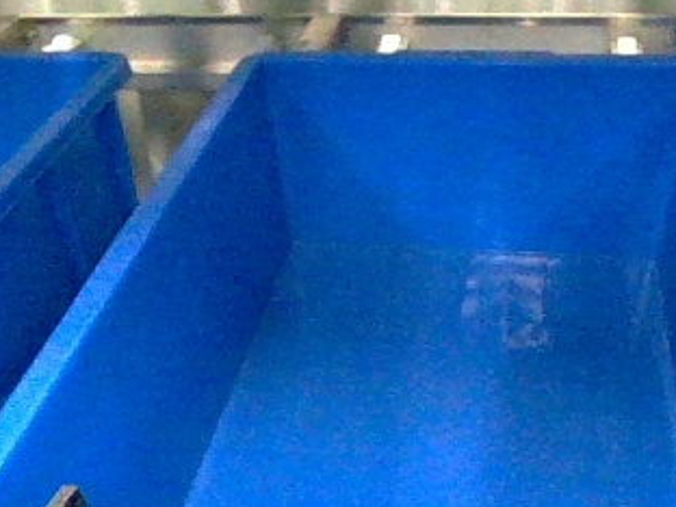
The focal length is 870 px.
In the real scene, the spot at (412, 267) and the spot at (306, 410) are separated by 19.9 cm, point to point.
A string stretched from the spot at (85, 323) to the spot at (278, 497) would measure 18.7 cm.
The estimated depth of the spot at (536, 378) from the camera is 61.9 cm.
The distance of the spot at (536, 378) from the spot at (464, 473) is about 11.1 cm.
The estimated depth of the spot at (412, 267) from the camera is 75.5 cm.
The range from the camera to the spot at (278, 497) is 54.0 cm.
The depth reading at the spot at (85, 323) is 42.5 cm.
